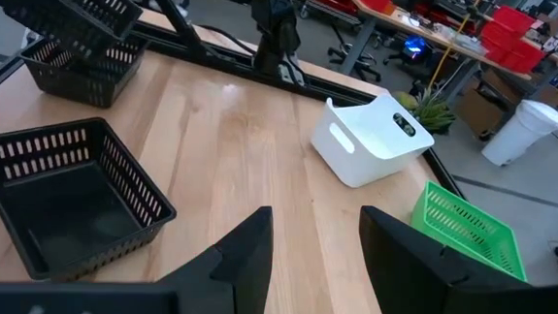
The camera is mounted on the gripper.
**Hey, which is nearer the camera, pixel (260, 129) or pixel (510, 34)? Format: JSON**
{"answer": "pixel (260, 129)"}

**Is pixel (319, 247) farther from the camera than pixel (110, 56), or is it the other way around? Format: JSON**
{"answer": "pixel (110, 56)"}

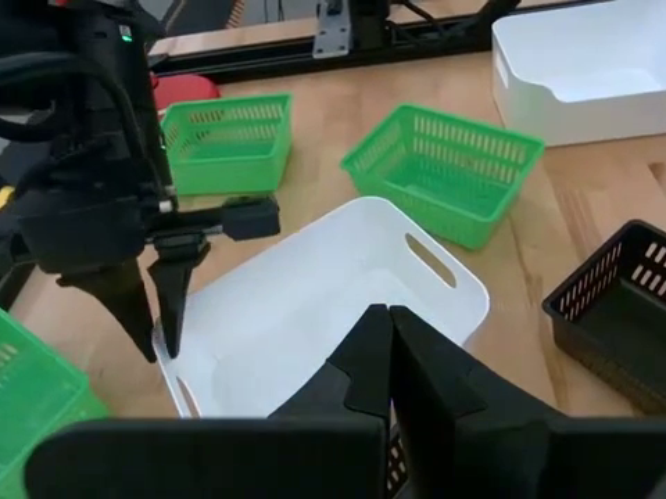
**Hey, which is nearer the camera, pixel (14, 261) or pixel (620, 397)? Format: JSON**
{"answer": "pixel (14, 261)"}

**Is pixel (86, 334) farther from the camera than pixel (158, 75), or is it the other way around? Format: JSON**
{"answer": "pixel (158, 75)"}

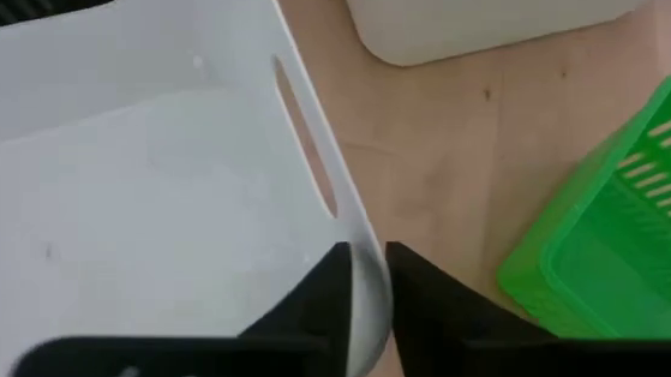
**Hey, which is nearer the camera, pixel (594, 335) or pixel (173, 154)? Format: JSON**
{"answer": "pixel (594, 335)"}

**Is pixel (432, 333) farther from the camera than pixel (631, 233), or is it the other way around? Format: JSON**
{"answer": "pixel (631, 233)"}

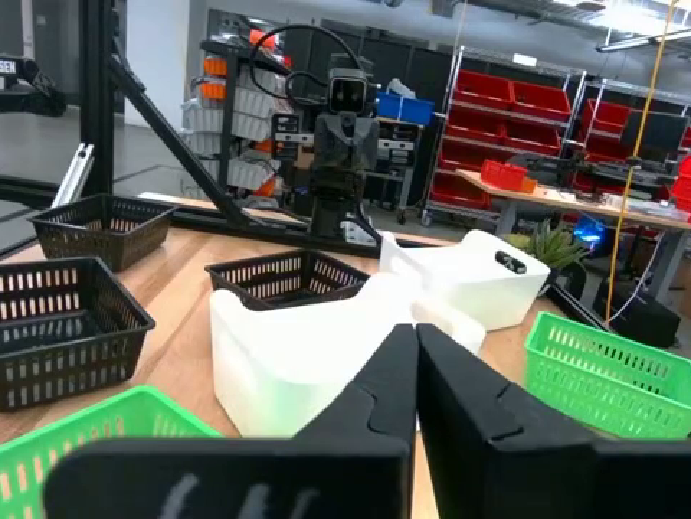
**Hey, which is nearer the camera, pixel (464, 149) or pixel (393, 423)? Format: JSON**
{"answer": "pixel (393, 423)"}

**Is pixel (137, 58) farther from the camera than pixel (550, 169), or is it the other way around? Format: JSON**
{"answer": "pixel (137, 58)"}

